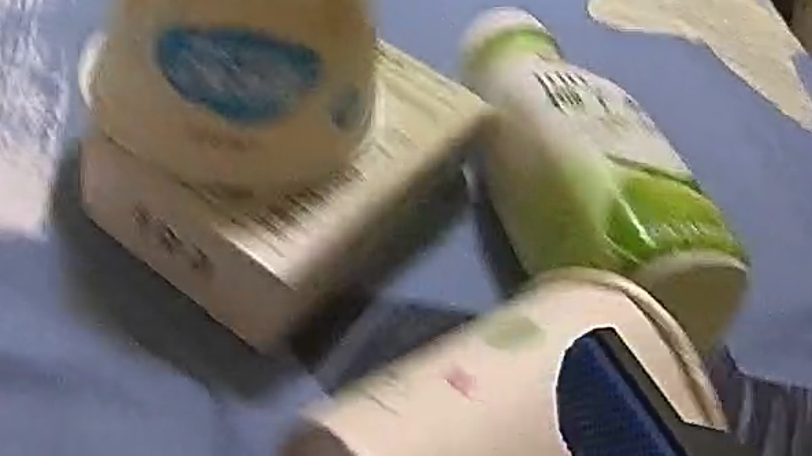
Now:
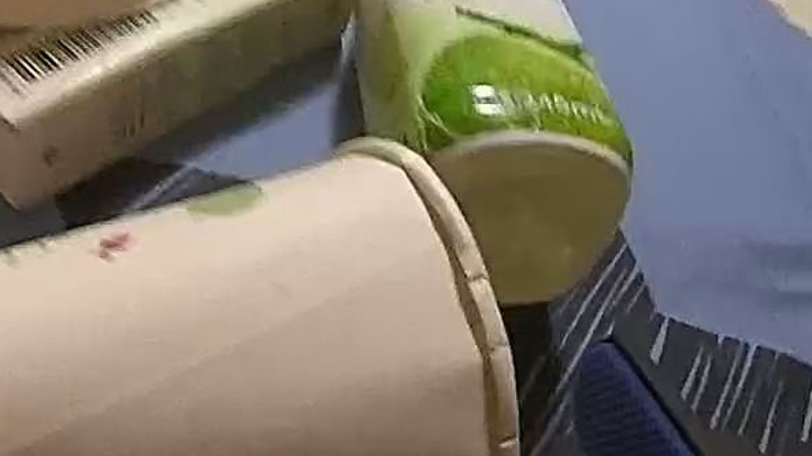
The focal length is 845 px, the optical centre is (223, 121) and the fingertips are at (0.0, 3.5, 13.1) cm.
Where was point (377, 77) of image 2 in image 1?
[538, 212]
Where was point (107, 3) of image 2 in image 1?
[321, 161]
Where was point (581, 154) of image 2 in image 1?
[725, 267]
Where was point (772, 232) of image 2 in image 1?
[809, 296]
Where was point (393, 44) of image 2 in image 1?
[558, 186]
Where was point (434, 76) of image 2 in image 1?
[612, 215]
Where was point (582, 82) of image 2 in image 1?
[708, 209]
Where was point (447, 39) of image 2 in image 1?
[609, 182]
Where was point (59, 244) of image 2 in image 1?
[411, 383]
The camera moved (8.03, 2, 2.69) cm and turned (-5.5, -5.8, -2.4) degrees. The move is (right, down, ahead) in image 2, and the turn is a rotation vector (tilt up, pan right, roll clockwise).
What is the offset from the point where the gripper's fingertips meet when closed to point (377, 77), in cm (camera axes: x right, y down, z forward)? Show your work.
Same point in image 1: (538, 212)
Lens distortion: too large to triangulate
Estimated depth ≈ 19.7 cm
Right of the camera = (x - centre x) * depth / focal length = (377 - 223) * 19.7 / 845 = 3.6 cm
Down from the camera = (y - centre y) * depth / focal length = (77 - 121) * 19.7 / 845 = -1.0 cm
Offset = (right, down, depth) - fingertips = (3.6, -1.0, 19.7) - (0.0, 3.5, 13.1) = (3.6, -4.5, 6.6) cm
Would the fingertips close on that exact spot? no
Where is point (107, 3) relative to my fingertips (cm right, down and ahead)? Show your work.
Same point in image 1: (321, 161)
Lens distortion: small
With the camera's turn undone = (321, 161) rotated by (5.5, 5.8, 2.4) degrees = (409, 86)
Disparity in x = 409 - 107 = 302 px
Pixels from centre = 409 - 223 = 186 px
Depth = (focal length * move right - pixels from centre * move ahead) / disparity = (845 * 8.03 - 186 * 2.69) / 302 = (6785.35 - 500.34) / 302 = 6285.01 / 302 = 20.8 cm
Right of the camera = (x - centre x) * depth / focal length = (107 - 223) * 20.8 / 845 = -2.9 cm
Down from the camera = (y - centre y) * depth / focal length = (3 - 121) * 20.8 / 845 = -2.9 cm
Offset = (right, down, depth) - fingertips = (-2.9, -2.9, 20.8) - (0.0, 3.5, 13.1) = (-2.9, -6.4, 7.7) cm
Would the fingertips close on that exact spot? no
